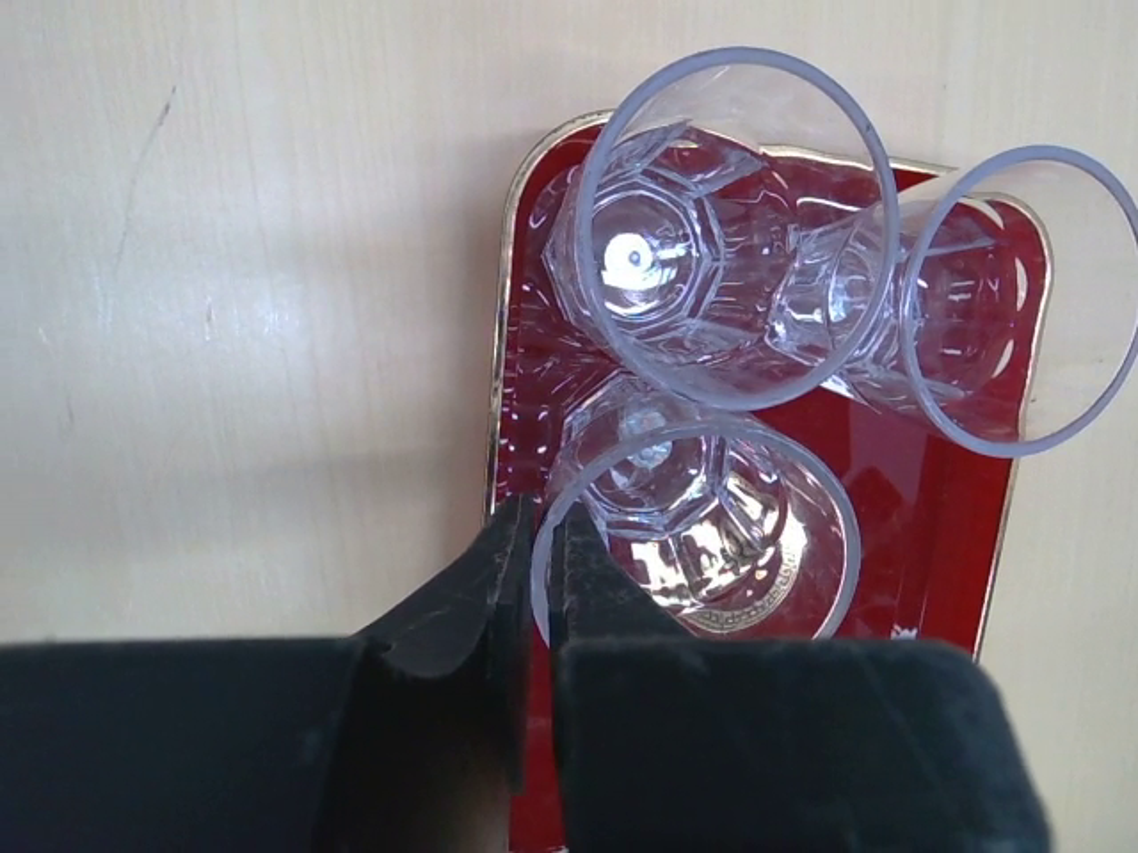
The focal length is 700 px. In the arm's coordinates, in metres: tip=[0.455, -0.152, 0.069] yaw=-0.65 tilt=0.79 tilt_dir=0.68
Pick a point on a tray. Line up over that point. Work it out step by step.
Tray: pixel (930, 498)
Where the gripper would land: (516, 477)
Gap right in the image ≈ 0.139 m
Gap up in the image ≈ -0.015 m
Image right, in the arm's axes = (cos(yaw), sin(yaw)) = (cos(-0.65), sin(-0.65)) = (0.796, -0.605)
Image up, in the arm's axes = (-sin(yaw), cos(yaw)) = (0.605, 0.796)
Move = gap right · image right + gap up · image up = 0.139 · (0.796, -0.605) + (-0.015) · (0.605, 0.796) = (0.102, -0.096) m
New position = tip + move = (0.455, -0.152) + (0.102, -0.096) = (0.557, -0.248) m
Distance to move = √(0.102² + (-0.096)²) = 0.140 m
Lined up before the move (within 0.02 m)? 0.140 ≥ 0.02, so no
